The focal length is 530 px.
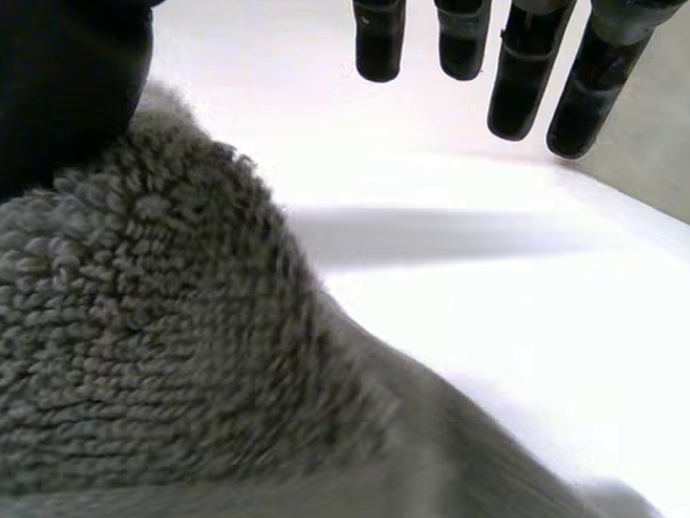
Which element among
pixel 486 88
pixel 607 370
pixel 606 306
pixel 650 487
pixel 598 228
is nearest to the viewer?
pixel 650 487

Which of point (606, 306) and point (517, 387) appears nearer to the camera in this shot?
point (517, 387)

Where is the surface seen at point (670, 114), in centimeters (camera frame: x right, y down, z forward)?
(44.1, -19.6, 70.0)

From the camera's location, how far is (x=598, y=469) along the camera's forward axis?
236mm

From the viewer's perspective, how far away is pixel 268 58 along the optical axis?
58.8cm

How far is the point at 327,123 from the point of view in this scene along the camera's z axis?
0.652m

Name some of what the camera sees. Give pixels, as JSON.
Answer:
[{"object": "towel", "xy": [136, 354]}]

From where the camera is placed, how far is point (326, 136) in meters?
0.652

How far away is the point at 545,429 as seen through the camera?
9.97 inches

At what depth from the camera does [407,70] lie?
664mm

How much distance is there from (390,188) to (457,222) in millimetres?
87

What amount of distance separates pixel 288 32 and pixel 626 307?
44.0cm

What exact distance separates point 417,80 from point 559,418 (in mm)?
515

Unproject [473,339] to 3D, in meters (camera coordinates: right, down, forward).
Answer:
(0.077, 0.048, 0.312)

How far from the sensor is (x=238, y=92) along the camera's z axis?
1.947ft

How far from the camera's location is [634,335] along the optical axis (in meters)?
0.359

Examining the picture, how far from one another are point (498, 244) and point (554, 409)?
0.210 metres
